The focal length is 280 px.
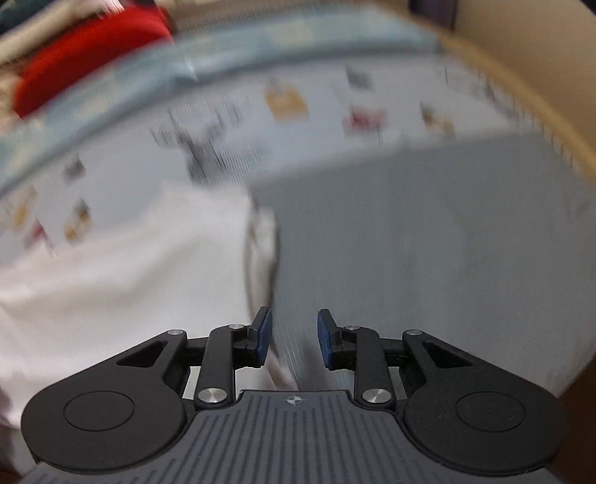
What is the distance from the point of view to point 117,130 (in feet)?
1.555

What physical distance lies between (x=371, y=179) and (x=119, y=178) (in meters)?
0.390

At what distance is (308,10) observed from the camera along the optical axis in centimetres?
83.7

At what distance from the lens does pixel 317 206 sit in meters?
0.316

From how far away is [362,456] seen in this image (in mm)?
40

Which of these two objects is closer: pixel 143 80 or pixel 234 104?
pixel 234 104

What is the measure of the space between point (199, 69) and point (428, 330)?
0.672 m

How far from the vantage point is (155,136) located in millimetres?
433

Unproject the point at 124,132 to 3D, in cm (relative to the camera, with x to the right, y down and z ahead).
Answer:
(-35.4, -24.5, 46.4)

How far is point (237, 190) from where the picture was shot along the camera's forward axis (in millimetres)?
337

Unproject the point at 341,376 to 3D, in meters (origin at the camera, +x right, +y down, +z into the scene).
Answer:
(0.040, 0.108, 0.221)

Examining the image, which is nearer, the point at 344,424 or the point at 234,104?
the point at 344,424

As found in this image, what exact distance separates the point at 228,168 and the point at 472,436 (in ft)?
1.240

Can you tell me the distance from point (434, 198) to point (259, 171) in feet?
0.742

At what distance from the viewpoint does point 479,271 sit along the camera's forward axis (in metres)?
0.257

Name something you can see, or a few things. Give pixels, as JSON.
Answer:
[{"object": "red cushion", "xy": [89, 56]}]

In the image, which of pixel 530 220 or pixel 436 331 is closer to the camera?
pixel 436 331

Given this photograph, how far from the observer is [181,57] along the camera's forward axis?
57.6 centimetres
